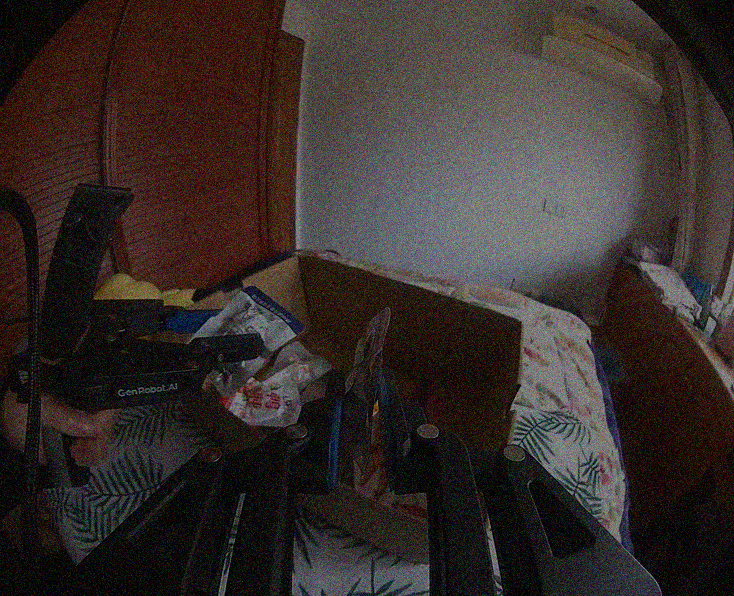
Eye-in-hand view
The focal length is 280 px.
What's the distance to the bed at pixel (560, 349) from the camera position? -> About 83.5 centimeters.
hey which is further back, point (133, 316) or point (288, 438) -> Farther: point (133, 316)
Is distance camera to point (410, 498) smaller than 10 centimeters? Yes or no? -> No
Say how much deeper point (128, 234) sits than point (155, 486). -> By about 44.7 centimeters.
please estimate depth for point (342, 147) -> Its depth is about 188.0 centimeters.
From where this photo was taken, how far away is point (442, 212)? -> Maybe 181.7 centimeters.
